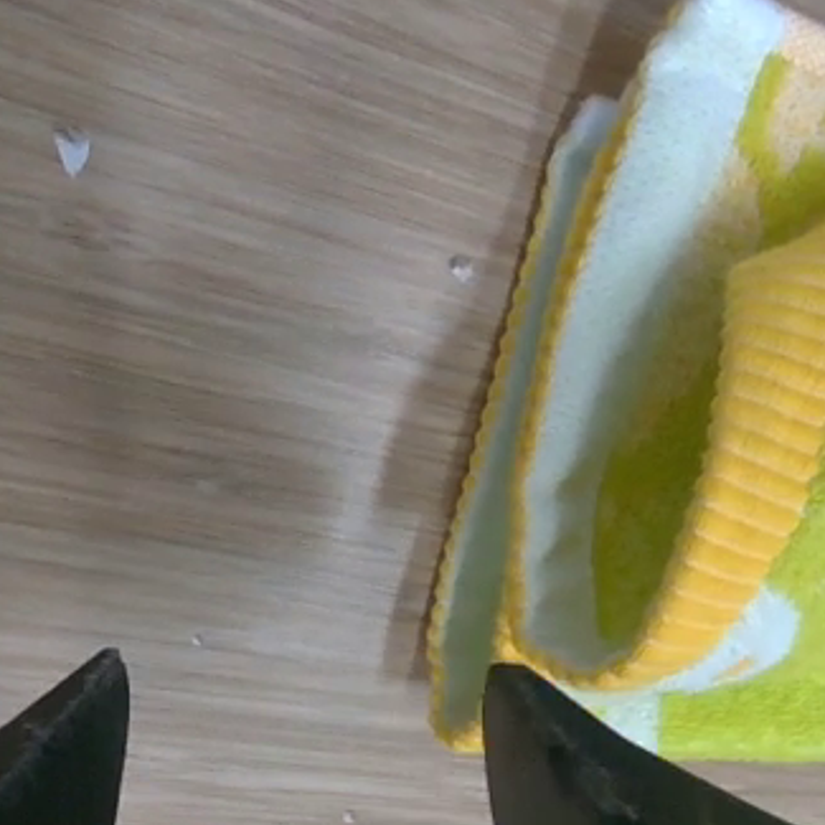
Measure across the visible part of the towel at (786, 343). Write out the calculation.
True size ~ 14.6 cm
Opposite edges: (786, 11), (786, 757)
Size in pixels = 757 - 11 = 746 px
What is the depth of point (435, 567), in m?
0.190
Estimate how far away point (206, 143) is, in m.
0.151
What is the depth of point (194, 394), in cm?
16.4
